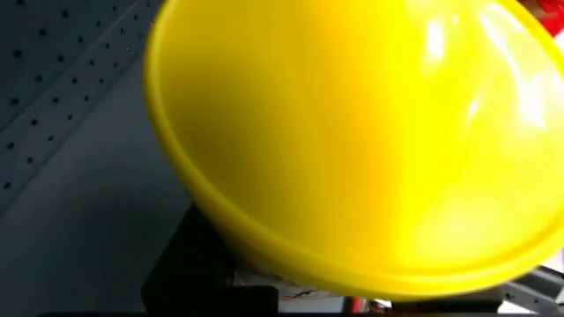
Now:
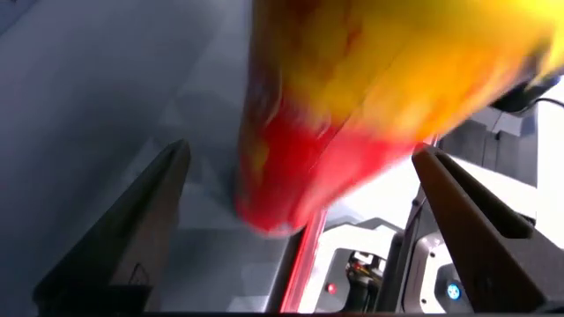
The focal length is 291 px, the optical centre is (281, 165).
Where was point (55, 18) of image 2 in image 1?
[119, 109]
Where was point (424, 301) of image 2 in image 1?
out of view
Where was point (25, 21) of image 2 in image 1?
[95, 114]
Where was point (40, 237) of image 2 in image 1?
out of view
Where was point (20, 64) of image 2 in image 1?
[91, 155]
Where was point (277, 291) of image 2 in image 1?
out of view
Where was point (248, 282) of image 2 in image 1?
out of view
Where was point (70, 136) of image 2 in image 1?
[135, 222]
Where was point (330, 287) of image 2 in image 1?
out of view
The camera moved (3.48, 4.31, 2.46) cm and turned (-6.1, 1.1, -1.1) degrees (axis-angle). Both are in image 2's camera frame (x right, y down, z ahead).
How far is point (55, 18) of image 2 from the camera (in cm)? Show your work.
Same point in image 1: (119, 109)
Lens distortion: small
Without the rotation = (119, 109) rotated by (6.1, -1.1, 1.1) degrees = (108, 72)
Shift in y = 72 - 18 = 54 px
Pixels from centre = 72 - 165 = -93 px
Depth = (focal length × move down - pixels from centre × move ahead) / shift = (291 × 4.31 - (-93) × 2.46) / 54 = (1254.21 - (-228.78)) / 54 = 1482.99 / 54 = 27.5 cm
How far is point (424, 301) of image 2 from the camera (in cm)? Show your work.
Same point in image 1: out of view, so can't triangulate
Depth by eye ≈ 36.1 cm
